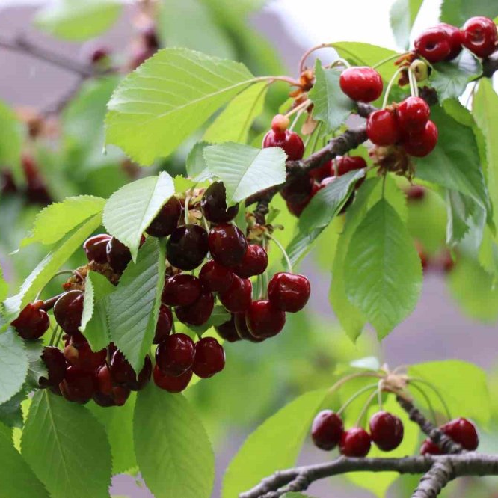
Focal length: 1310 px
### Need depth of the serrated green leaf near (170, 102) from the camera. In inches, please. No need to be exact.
28 inches

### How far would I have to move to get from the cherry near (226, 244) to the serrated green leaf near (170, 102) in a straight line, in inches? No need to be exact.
5 inches

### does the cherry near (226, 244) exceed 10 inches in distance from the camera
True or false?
True

